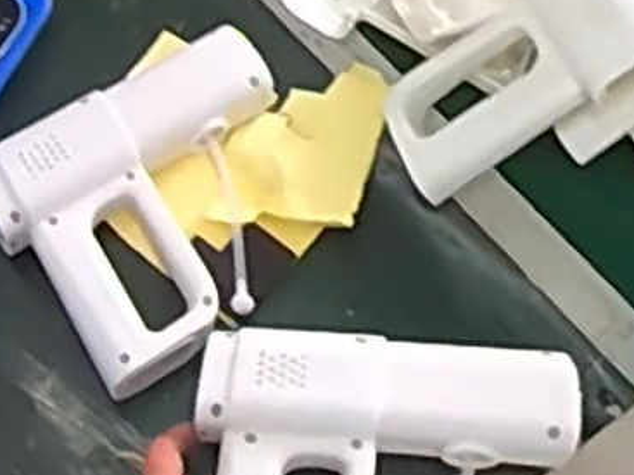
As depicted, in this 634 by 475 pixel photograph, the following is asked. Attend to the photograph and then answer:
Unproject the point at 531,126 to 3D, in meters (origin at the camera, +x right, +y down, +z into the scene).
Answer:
(0.137, -0.072, 0.754)

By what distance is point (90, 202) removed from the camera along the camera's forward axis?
2.389 feet

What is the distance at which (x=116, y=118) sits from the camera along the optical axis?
0.739 meters

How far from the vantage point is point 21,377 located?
72.6cm

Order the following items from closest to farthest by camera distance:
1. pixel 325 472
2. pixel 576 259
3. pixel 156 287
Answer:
1. pixel 325 472
2. pixel 156 287
3. pixel 576 259

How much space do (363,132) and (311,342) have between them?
196mm

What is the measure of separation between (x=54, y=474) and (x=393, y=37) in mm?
386

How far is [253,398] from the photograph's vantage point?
2.116 feet

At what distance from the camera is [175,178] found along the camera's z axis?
2.558 feet

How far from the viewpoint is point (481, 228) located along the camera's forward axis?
0.796m

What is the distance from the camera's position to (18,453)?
0.712 meters

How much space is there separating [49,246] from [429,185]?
0.838ft

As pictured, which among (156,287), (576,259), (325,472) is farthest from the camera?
(576,259)

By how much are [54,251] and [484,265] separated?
289mm

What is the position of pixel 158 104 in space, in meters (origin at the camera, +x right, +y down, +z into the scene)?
(-0.107, -0.090, 0.750)

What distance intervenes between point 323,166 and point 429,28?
0.118 m

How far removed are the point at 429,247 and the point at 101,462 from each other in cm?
26.3

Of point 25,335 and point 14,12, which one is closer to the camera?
point 25,335

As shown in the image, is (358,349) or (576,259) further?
(576,259)

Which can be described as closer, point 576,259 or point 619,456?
point 619,456

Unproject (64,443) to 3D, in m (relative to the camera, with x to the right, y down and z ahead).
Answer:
(-0.163, 0.133, 0.718)

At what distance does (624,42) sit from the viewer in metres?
0.727

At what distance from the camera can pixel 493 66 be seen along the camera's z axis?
2.717 ft
